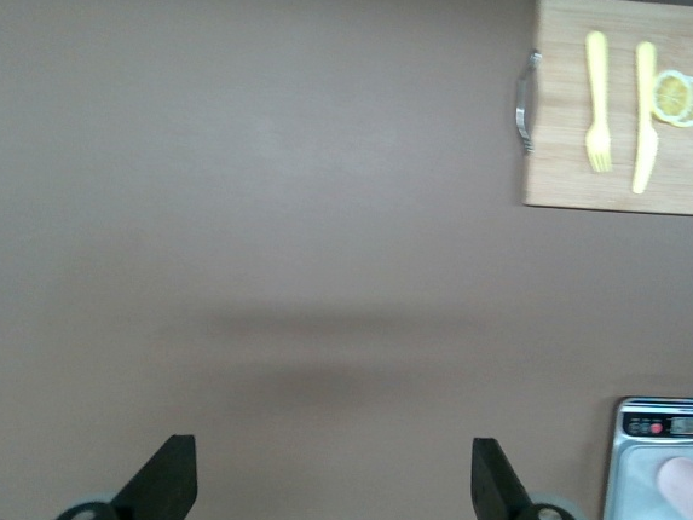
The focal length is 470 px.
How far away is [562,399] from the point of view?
0.582 metres

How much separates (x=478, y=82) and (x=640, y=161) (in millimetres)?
219

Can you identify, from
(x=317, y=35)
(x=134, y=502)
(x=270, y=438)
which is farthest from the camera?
(x=270, y=438)

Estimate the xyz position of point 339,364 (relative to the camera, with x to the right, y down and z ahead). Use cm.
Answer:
(-0.8, 12.6, 56.3)

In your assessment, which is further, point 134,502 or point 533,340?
point 533,340

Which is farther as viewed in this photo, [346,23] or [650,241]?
[650,241]

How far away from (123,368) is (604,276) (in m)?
0.591

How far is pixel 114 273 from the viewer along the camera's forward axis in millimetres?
541

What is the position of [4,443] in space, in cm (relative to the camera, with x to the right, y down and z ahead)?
(-39.6, 21.2, 55.0)

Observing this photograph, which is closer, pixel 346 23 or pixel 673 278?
pixel 346 23

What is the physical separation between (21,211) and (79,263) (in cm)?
8.2

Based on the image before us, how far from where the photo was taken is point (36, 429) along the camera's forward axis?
55.1 centimetres

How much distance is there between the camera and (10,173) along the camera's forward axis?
52.6cm

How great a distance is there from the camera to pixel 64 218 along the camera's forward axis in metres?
0.533

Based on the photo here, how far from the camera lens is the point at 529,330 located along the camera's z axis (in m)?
0.572

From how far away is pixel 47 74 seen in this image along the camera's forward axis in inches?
20.47

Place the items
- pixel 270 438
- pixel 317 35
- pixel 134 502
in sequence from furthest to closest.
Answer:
pixel 270 438 > pixel 317 35 > pixel 134 502

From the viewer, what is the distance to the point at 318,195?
54.5 centimetres

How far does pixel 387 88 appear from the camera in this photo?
1.770 feet

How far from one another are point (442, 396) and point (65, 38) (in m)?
0.587

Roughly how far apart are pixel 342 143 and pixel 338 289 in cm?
17.0

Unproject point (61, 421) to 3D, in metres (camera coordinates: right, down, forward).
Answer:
(-0.332, 0.189, 0.551)

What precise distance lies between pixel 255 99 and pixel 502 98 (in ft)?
0.937
